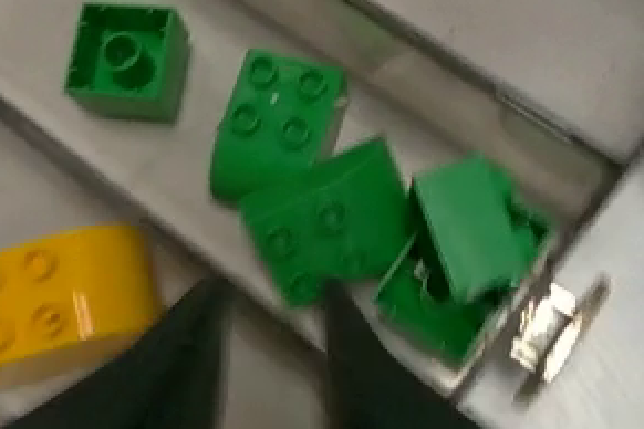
Input: From the middle of the image, which direction, left or right, should a sideways sweep go so that it reaches the border having never met the green lego @ (127, 67)?
Output: Right.
Input: Which side of the frame, right or left, would you cut away to lose the yellow lego @ (38, 310) while keeping the green brick @ (335, 222)?
Output: Left.
Input: If this image were projected onto a thin translucent screen, which side of the green brick @ (335, 222) would the yellow lego @ (38, 310) seem to be on, left or right, to someone standing behind the screen?
Output: Right.
